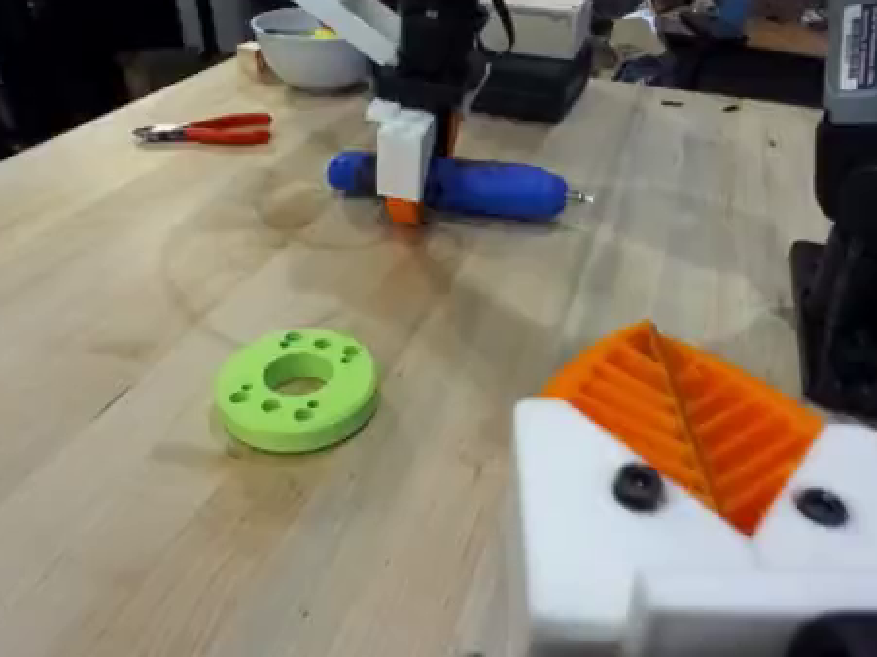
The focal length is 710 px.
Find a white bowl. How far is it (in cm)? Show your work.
Location: (308, 45)
Edge pixels: (253, 17), (349, 86)
Span in pixels = √((349 − 253)² + (86 − 17)²) = 118 px
Physical span ≈ 14.1 cm
Depth = focal length × physical span ÷ span in pixels = 710 × 14.1 ÷ 118 = 84.8 cm
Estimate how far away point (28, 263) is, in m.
0.514
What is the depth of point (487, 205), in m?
0.586
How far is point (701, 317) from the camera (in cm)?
49.9
